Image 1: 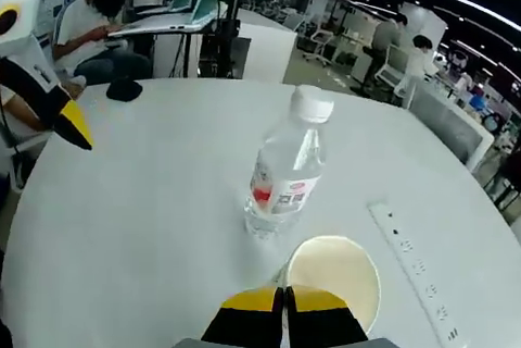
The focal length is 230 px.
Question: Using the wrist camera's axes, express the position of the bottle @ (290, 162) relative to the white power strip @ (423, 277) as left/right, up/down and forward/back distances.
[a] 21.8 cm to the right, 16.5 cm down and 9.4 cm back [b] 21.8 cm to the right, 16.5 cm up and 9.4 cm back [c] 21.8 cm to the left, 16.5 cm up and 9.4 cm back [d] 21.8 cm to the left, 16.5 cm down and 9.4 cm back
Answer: c

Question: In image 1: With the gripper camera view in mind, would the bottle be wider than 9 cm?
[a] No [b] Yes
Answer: a

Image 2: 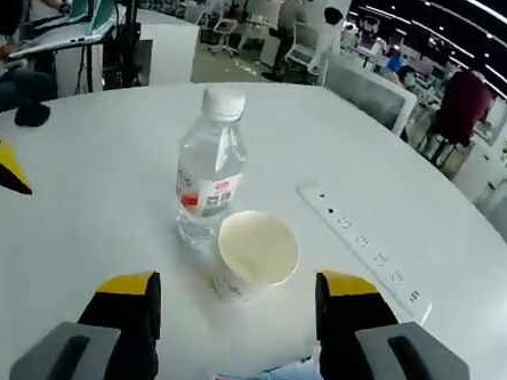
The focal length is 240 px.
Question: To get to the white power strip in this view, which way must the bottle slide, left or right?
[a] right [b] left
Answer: a

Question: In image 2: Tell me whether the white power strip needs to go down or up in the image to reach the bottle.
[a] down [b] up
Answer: b

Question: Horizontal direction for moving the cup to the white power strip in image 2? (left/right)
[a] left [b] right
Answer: b

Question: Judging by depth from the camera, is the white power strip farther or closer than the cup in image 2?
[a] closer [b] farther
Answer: b

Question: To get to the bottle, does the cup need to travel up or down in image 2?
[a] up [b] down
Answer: a

